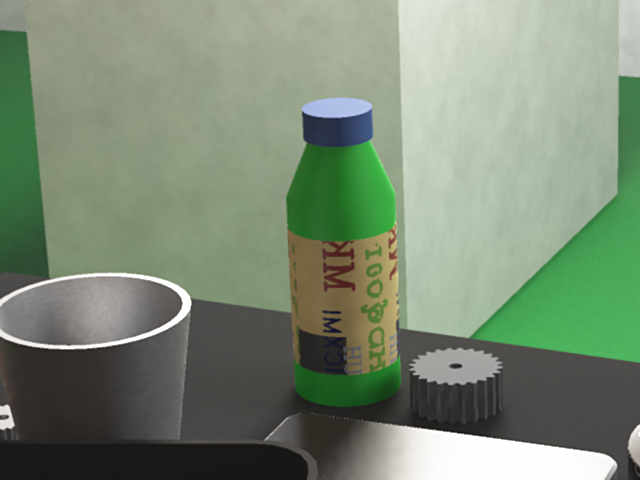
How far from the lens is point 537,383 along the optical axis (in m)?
0.892

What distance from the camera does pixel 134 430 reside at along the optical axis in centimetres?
75.9

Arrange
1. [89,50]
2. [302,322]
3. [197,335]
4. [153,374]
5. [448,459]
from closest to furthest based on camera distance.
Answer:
[153,374] < [448,459] < [302,322] < [197,335] < [89,50]

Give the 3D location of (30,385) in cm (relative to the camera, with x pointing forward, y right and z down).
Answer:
(75.1, -10.8, 5.4)

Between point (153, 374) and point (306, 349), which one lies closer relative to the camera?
point (153, 374)

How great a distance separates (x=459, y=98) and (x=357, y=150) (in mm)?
1585

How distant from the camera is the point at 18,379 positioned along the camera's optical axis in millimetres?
754

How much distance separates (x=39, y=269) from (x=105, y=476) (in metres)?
2.134

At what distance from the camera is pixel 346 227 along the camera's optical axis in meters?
0.850

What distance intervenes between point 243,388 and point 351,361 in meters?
0.058

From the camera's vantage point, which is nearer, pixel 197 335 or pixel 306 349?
pixel 306 349

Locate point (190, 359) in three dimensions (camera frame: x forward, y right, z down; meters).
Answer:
(0.934, -0.060, 0.056)

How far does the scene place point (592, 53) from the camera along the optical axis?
112.86 inches

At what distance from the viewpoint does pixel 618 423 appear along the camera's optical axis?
0.850 metres

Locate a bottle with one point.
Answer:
(343, 260)

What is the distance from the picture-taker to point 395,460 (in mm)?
807

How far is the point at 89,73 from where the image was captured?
8.001ft

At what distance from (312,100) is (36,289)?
1.529 meters
